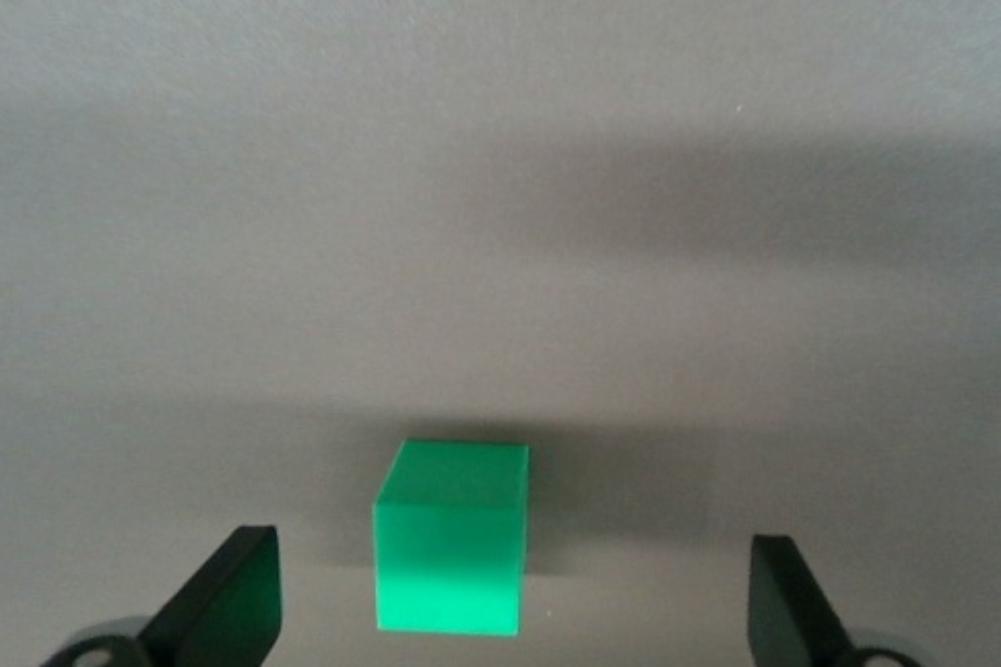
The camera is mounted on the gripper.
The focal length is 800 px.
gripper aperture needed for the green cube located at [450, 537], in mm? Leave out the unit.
35
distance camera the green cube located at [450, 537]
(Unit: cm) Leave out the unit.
18.5
